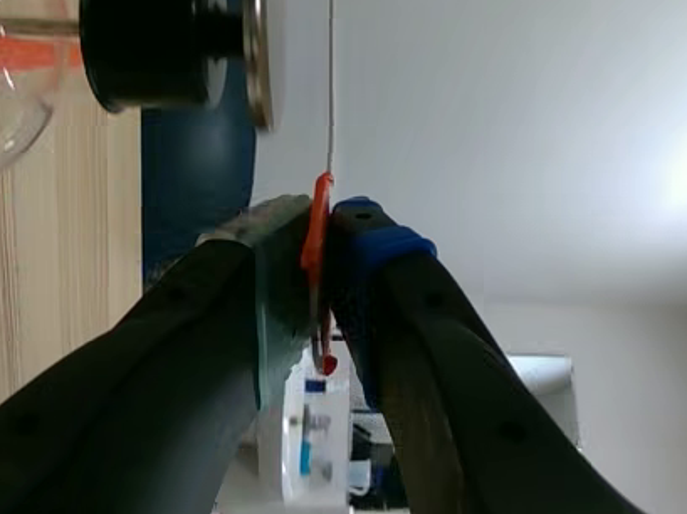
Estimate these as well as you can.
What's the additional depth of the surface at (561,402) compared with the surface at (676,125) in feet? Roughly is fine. 3 feet.
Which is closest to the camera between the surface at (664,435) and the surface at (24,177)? The surface at (24,177).
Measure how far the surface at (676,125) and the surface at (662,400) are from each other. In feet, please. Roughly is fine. 5 feet.
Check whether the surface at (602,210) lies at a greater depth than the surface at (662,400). No.
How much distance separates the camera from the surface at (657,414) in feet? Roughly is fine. 8 feet.
